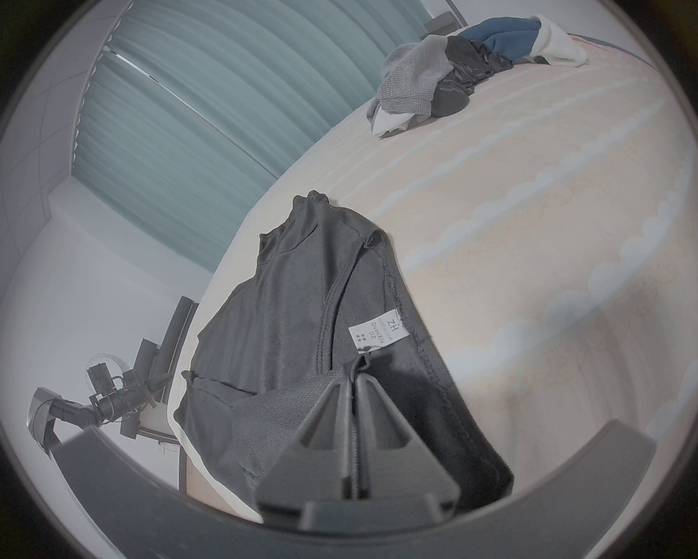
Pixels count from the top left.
Q: Where along the depth axis is the spot at (x=426, y=367), counting from the camera?
A: 8.6cm
Q: Quick one: depth of the spot at (x=252, y=384)?
A: 16.5cm
Q: The spot at (x=423, y=166) from the spot at (x=454, y=218), distance?
A: 9.2cm
Q: Say the depth of the spot at (x=423, y=166).
A: 17.3cm
Q: Say which is nearer to the lens: the spot at (x=395, y=315) or the spot at (x=341, y=246).
A: The spot at (x=395, y=315)
